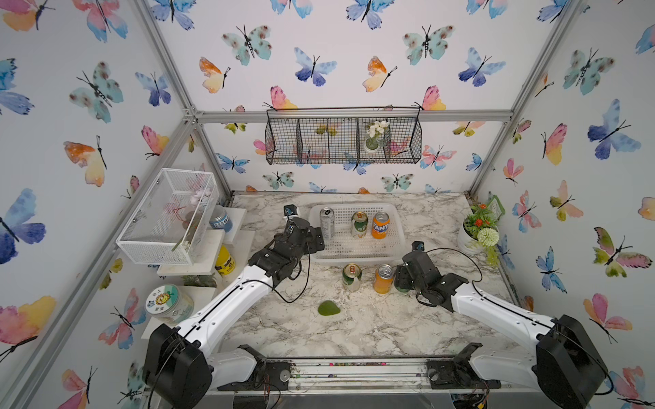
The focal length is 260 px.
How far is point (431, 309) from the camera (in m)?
0.885
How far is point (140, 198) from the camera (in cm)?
66.7
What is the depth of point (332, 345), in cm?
81.3
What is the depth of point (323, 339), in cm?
82.1
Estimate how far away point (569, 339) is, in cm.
45.4
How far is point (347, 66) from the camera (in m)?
0.855
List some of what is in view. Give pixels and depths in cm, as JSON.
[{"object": "silver tall drink can", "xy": [327, 214], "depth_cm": 95.9}, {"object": "orange juice can", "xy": [384, 276], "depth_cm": 84.4}, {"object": "green leaf piece", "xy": [326, 307], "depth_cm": 87.0}, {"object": "blue cup", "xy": [219, 218], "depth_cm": 83.4}, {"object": "white flower vase", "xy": [377, 127], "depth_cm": 90.0}, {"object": "potted artificial plant", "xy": [479, 230], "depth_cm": 91.0}]
